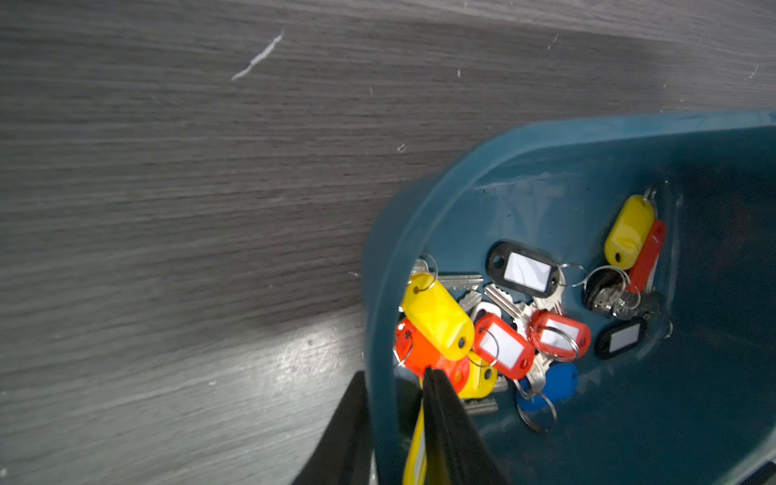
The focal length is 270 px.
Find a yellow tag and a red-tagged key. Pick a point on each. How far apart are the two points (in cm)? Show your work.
Yellow tag: pixel (435, 314), depth ~ 11.0 cm
Red-tagged key: pixel (499, 344), depth ~ 13.1 cm
Gap in the image plane ~ 4.0 cm
Depth gap = 13.1 - 11.0 = 2.1 cm
Distance = sqrt(gap in the image plane**2 + depth gap**2) = sqrt(4.0**2 + 2.1**2) = 4.5 cm
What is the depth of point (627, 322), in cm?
17.3
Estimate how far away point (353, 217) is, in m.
0.116
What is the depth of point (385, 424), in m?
0.066
